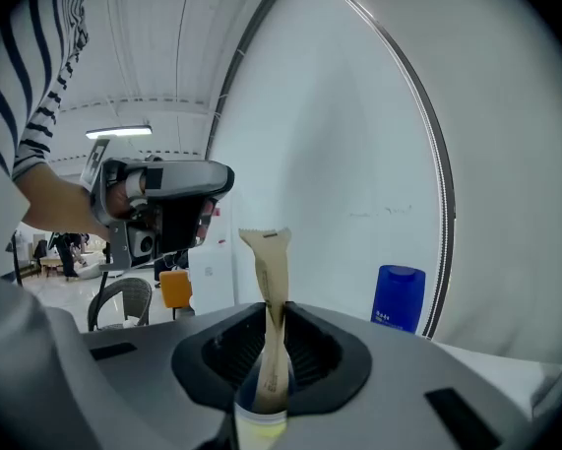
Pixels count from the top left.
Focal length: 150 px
<question>Which has the larger depth value, the surface at column 221, row 135 or the spot seen at column 275, row 300? Return JSON.</question>
<answer>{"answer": "surface at column 221, row 135"}</answer>
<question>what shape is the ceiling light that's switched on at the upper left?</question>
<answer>it's a long, thin bar.</answer>
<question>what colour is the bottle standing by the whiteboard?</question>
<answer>the bottle is blue.</answer>
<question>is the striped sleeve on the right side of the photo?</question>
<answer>no, it's on the left</answer>
